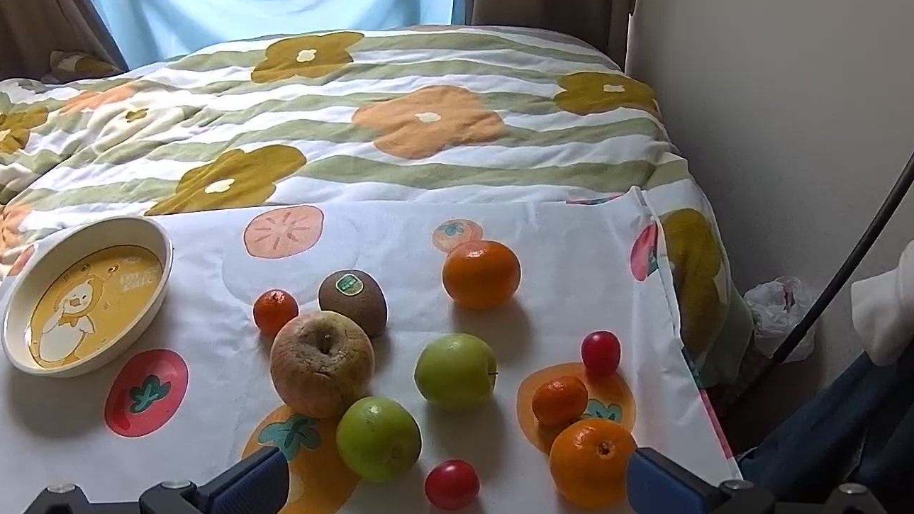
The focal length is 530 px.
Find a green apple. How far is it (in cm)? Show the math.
Position in the image: (376, 433)
Edge pixels: (345, 412), (411, 467)
Span in pixels = √((411 - 345)² + (467 - 412)²) = 86 px
True span ≈ 5.3 cm
Distance from the camera = focal length × true span / span in pixels = 530 × 5.3 / 86 = 32.7 cm
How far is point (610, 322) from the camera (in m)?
0.427
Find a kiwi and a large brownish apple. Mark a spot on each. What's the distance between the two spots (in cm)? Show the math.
Kiwi: at (349, 292), depth ≈ 39.7 cm
Large brownish apple: at (322, 359), depth ≈ 33.3 cm
Gap across the image ≈ 4.8 cm
Depth gap = 39.7 - 33.3 = 6.4 cm
Straight-line distance = √(gap across the image² + depth gap²) = √(4.8² + 6.4²) = 8.0 cm
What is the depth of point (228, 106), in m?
1.053
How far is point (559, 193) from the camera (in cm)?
81.0
